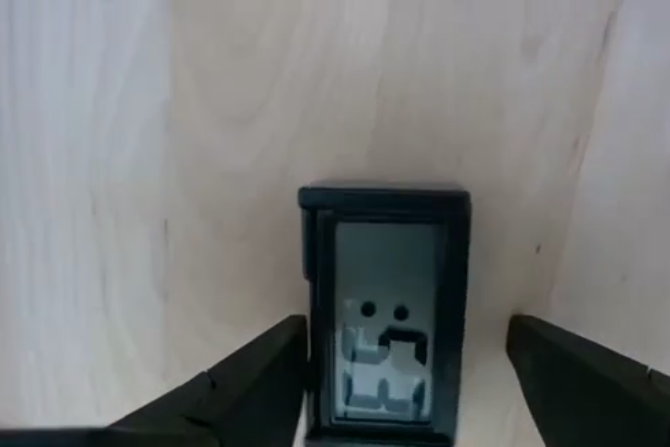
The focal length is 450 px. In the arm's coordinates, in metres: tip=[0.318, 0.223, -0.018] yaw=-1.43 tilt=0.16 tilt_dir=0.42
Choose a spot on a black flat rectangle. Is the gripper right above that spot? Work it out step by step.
Black flat rectangle: pixel (384, 336)
Going straight down, the gripper lands at: (410, 329)
Error right in the picture ≈ -0.006 m
Error up in the picture ≈ 0.006 m
Picture right, in the arm's axes = (cos(yaw), sin(yaw)) = (cos(-1.43), sin(-1.43)) = (0.140, -0.990)
Picture up, in the arm's axes = (-sin(yaw), cos(yaw)) = (0.990, 0.140)
Move = error right * picture right + error up * picture up = -0.006 * (0.140, -0.990) + 0.006 * (0.990, 0.140) = (0.005, 0.007) m
Goal = tip + move = (0.318, 0.223) + (0.005, 0.007) = (0.323, 0.230) m
Length of the move = sqrt(0.005^2 + 0.007^2) = 0.009 m
Lined up (within 0.02 m)? 0.009 < 0.02, so yes
